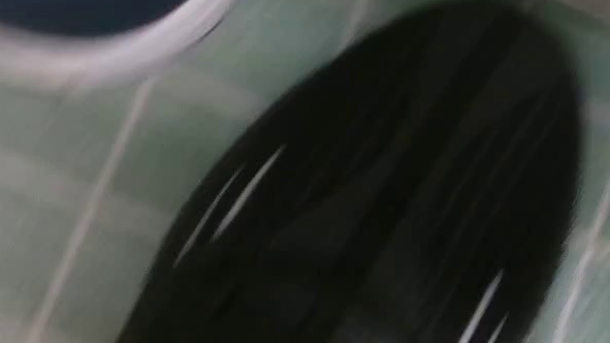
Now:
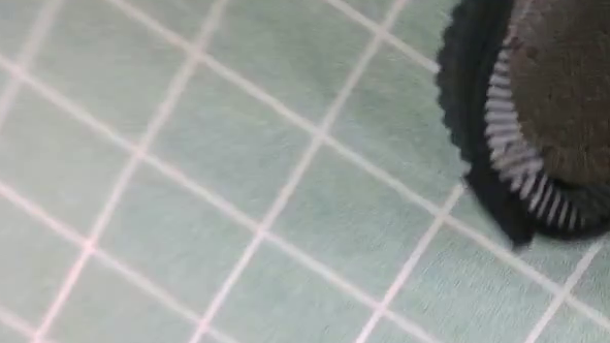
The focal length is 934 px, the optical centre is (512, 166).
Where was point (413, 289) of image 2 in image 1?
out of view
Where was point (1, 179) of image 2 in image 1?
out of view
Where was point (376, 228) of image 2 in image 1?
out of view
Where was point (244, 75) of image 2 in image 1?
out of view
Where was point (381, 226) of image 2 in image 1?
out of view
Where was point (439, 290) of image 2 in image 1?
out of view
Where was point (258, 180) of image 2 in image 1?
out of view
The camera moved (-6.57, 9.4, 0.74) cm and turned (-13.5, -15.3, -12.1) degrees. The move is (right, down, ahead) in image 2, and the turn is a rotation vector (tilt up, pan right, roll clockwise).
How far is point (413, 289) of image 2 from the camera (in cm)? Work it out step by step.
Match in image 1: out of view, so can't triangulate
Depth ≈ 30.6 cm
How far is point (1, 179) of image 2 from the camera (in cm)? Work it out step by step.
Match in image 1: out of view, so can't triangulate
Depth ≈ 31.6 cm
